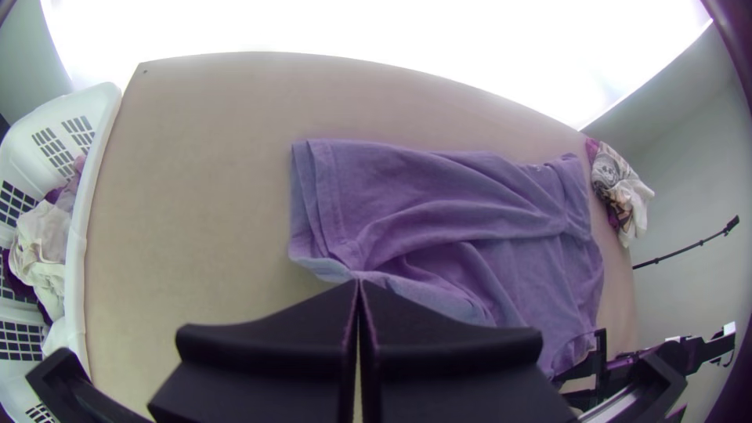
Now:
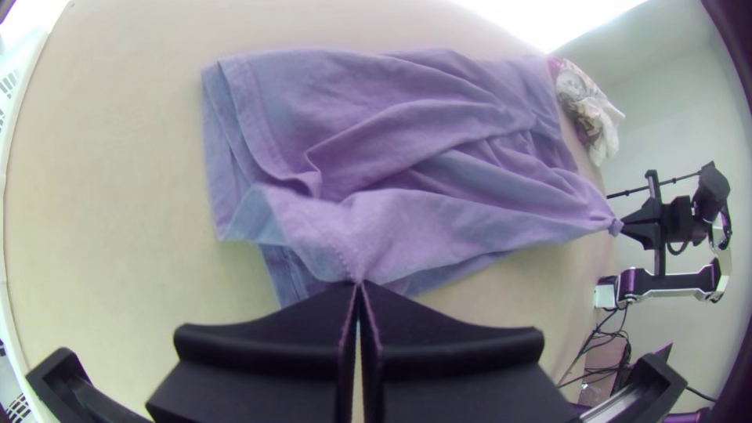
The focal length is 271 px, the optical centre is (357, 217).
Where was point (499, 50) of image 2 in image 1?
[542, 149]
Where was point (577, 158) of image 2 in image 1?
[604, 248]
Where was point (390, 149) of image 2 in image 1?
[444, 277]
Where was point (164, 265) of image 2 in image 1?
hidden
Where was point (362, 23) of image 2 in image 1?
[426, 145]
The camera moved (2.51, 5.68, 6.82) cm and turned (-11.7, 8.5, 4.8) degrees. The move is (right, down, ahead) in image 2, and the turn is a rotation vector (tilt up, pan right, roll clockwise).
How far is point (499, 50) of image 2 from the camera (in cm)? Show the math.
Match in image 1: (542, 149)
Lens distortion: too large to triangulate
Depth ≈ 39.2 cm
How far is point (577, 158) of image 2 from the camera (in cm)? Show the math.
Match in image 1: (604, 248)
Lens distortion: too large to triangulate
Depth ≈ 47.1 cm
